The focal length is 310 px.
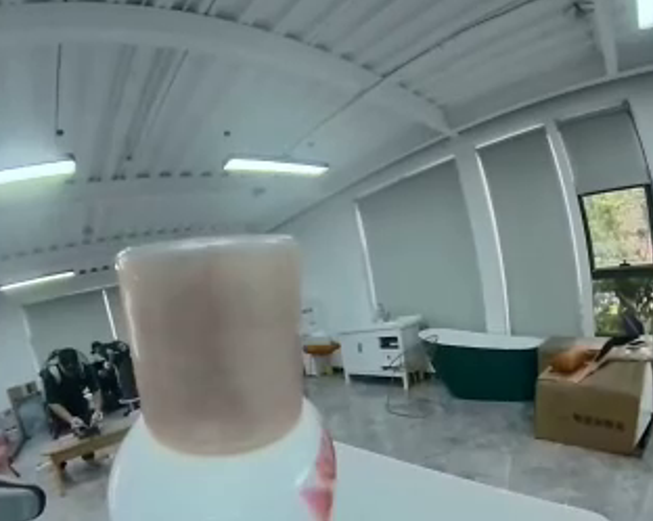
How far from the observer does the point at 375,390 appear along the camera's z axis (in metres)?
3.745

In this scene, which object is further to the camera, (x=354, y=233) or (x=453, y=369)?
(x=354, y=233)

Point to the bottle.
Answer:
(214, 499)

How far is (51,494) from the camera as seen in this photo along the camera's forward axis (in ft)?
5.023

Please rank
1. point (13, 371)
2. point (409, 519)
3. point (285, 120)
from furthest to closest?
point (13, 371), point (285, 120), point (409, 519)

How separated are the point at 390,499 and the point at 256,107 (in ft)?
8.996

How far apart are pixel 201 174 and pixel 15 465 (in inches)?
166.71

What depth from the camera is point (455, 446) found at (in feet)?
6.927

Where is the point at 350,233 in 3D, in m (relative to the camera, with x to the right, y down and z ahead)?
(0.342, -0.388, 4.753)

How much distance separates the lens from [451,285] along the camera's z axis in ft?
12.573

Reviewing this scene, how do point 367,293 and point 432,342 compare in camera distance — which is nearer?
point 432,342

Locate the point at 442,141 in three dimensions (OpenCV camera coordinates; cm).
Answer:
(134.2, -139.5, 383.1)

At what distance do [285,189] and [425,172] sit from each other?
175.9cm

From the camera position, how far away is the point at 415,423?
8.656 feet

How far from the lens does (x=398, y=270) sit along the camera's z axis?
430.8 cm

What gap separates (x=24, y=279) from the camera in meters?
3.105

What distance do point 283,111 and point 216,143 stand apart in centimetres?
64.6

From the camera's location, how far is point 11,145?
1.563m
